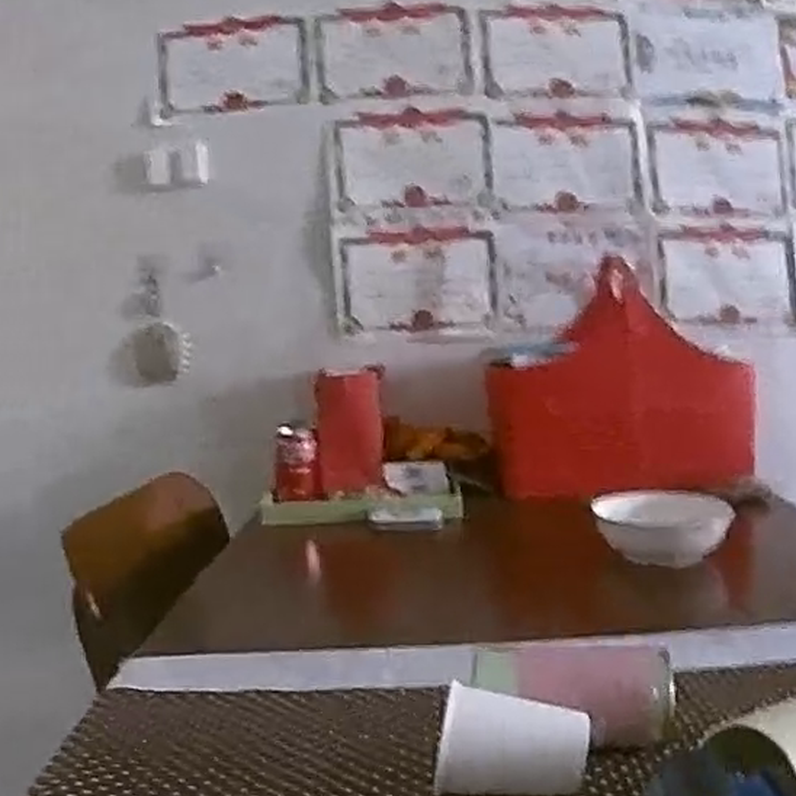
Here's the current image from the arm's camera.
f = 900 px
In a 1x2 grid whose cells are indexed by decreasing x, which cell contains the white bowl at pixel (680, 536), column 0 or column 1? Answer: column 0
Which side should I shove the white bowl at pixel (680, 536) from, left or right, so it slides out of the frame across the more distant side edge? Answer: right
